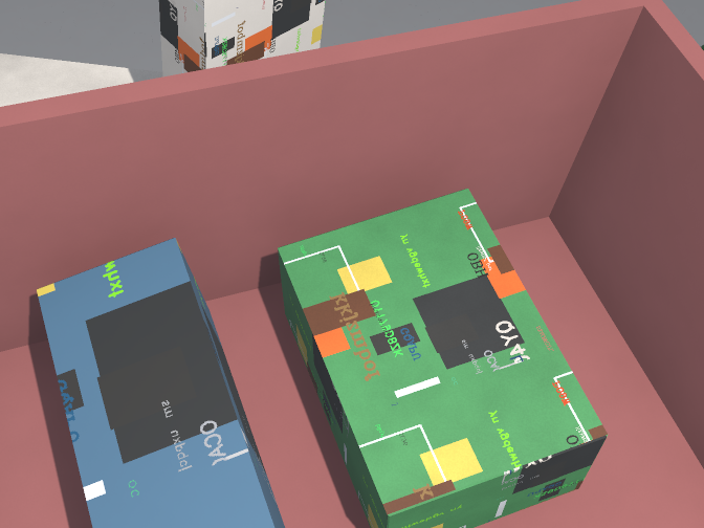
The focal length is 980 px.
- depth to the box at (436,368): 464 millimeters
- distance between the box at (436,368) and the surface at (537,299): 142 millimeters
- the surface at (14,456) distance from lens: 488 millimeters
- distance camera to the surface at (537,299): 584 millimeters
